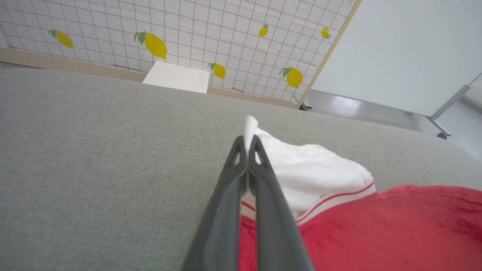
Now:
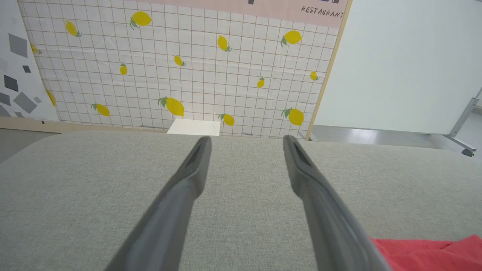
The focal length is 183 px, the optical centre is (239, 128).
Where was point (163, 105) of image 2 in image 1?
[141, 42]
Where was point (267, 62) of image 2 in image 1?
[276, 5]
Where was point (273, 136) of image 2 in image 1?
[266, 96]
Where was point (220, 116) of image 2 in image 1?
[209, 65]
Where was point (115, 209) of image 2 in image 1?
[68, 202]
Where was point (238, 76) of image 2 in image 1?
[237, 18]
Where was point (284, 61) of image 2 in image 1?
[296, 8]
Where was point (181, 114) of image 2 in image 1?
[163, 56]
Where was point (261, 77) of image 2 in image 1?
[265, 24]
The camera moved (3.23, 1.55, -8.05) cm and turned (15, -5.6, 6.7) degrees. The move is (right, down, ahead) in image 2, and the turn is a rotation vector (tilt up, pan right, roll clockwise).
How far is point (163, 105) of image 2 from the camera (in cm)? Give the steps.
Match in image 1: (141, 42)
Lens distortion: small
With the camera's turn undone = (141, 42) rotated by (-15, 5.6, -6.7) degrees = (163, 107)
Parallax in y = 107 - 105 = 2 px, too small to triangulate
Estimated depth ≈ 86.4 cm
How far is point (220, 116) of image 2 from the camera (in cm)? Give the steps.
Match in image 1: (209, 65)
Lens distortion: small
With the camera's turn undone = (209, 65) rotated by (-15, 5.6, -6.7) degrees = (224, 118)
Parallax in x = 224 - 220 = 4 px, too small to triangulate
Estimated depth ≈ 90.1 cm
